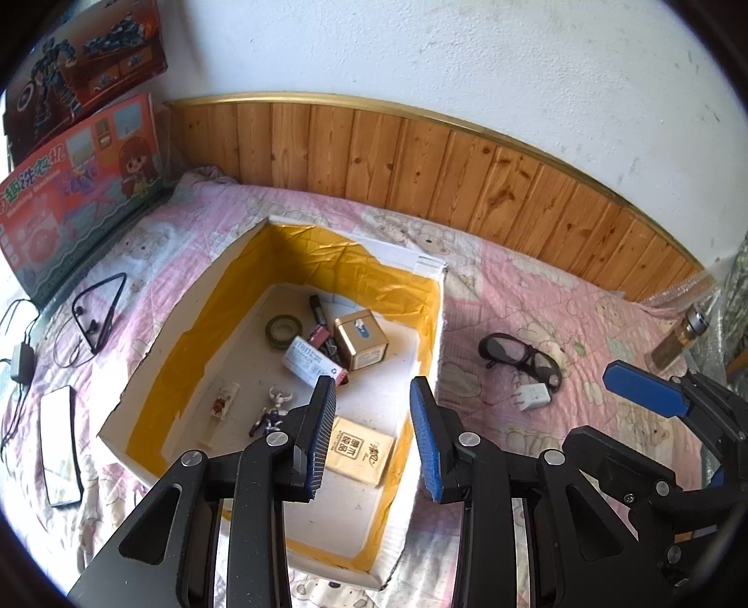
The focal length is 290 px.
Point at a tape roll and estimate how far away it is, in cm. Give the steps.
Position in the image: (283, 329)
Opposite edges: (268, 344), (295, 316)
Apparent size = √((295 − 268)² + (344 − 316)²) = 39 px
Physical size ≈ 4.9 cm
Distance = focal length × physical size / apparent size = 290 × 4.9 / 39 = 36.4 cm
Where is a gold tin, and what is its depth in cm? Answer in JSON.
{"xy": [361, 339], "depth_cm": 30.9}
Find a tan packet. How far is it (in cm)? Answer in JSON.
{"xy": [360, 450], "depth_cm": 25.0}
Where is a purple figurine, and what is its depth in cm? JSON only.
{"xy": [271, 416], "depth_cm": 26.8}
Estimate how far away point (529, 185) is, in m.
0.464
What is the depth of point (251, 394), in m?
0.294
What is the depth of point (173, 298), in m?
0.361
